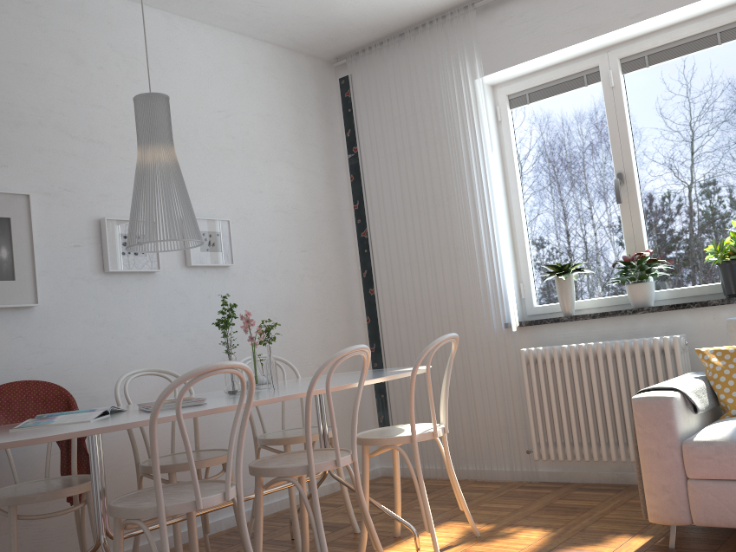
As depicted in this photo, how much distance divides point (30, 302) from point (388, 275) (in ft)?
7.68

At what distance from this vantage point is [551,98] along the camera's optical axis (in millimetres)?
4721

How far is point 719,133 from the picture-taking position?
4.12m

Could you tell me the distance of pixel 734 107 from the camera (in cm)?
408

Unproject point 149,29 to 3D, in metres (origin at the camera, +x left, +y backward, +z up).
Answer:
(1.21, -4.24, 1.37)

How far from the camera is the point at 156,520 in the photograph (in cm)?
254

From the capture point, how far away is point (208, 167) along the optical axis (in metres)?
4.43

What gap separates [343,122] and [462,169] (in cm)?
111

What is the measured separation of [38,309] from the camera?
3513mm

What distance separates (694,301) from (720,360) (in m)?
0.72

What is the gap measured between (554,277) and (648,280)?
1.90 feet

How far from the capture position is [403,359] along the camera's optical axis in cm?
502

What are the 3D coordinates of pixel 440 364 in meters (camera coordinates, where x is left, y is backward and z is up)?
(-0.46, -4.84, -0.56)

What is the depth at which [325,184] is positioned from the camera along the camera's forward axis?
17.1 ft

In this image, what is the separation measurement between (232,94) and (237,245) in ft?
3.07

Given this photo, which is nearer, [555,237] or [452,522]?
[452,522]

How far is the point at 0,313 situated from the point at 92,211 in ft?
2.28

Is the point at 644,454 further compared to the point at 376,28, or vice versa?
the point at 376,28

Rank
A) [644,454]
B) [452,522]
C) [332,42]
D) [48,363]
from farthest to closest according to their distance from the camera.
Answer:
[332,42] > [452,522] > [48,363] > [644,454]

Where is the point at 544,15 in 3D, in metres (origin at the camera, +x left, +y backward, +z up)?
(-1.02, -4.47, 1.51)

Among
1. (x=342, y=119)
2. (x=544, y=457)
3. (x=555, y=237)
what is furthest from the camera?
(x=342, y=119)

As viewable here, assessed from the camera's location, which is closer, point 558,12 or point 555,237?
point 558,12

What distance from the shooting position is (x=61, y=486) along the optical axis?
9.52 feet
